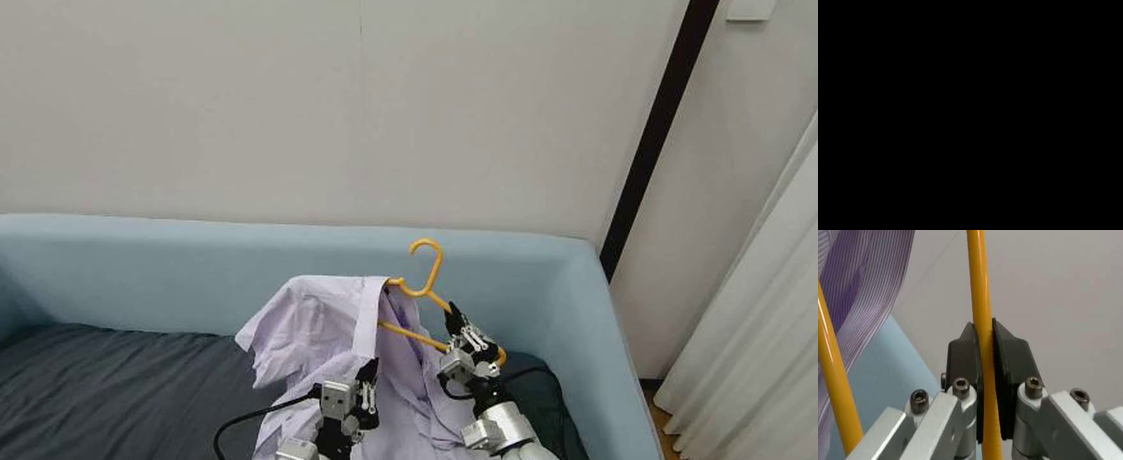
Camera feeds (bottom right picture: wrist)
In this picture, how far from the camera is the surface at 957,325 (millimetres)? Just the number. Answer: 580
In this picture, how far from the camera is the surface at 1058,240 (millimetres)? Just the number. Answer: 566
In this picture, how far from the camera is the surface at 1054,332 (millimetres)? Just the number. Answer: 568
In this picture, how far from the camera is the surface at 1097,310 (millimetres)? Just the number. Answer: 568
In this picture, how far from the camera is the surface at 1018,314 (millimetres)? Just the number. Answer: 569
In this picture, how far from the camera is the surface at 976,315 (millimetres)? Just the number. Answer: 124
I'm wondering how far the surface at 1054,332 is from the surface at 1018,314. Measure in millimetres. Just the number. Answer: 101
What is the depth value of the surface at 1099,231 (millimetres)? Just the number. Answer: 563
